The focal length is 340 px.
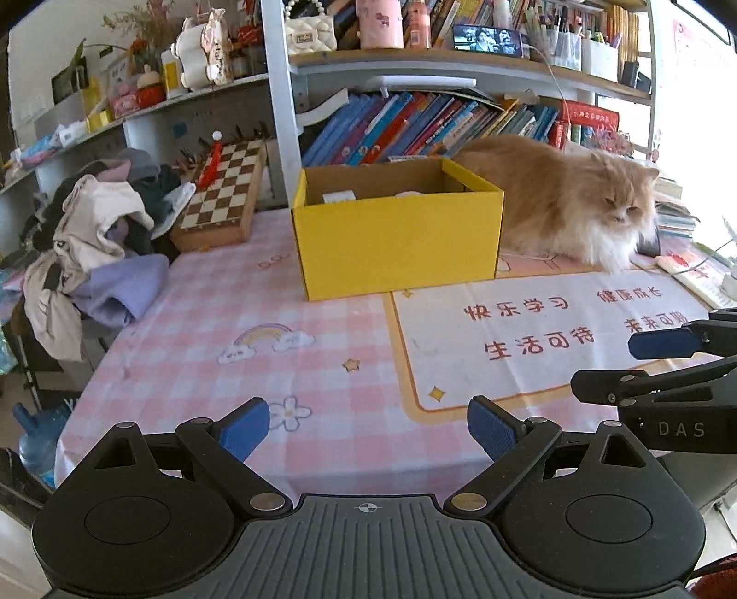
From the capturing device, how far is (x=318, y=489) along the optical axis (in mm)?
234

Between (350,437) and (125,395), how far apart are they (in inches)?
9.83

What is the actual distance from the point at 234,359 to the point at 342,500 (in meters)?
0.303

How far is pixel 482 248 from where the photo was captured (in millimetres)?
391

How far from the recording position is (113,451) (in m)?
0.069

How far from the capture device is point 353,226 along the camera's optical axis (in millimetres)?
355

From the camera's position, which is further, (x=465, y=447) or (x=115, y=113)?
(x=115, y=113)

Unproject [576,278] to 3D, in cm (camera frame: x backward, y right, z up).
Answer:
(-41.7, 28.8, 5.5)

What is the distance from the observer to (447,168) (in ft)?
1.656

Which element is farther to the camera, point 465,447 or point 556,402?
point 556,402

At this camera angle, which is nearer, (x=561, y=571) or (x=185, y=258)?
(x=561, y=571)

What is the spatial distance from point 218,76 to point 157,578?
746mm

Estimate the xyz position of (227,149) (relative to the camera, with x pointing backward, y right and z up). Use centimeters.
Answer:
(-65.2, -31.7, 37.5)

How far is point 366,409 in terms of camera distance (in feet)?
0.910

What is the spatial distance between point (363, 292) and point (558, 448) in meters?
0.339

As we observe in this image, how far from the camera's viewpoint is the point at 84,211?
16.03 inches

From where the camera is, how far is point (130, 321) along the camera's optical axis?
40.0 centimetres

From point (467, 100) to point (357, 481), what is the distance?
0.781 meters

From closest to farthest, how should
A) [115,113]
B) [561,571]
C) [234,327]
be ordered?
1. [561,571]
2. [234,327]
3. [115,113]

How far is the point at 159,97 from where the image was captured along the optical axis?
1.842 feet

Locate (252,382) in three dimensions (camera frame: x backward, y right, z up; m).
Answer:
(-0.307, -0.111, -0.061)

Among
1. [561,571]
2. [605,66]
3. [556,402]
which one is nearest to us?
[561,571]

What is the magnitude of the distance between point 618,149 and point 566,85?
0.222m
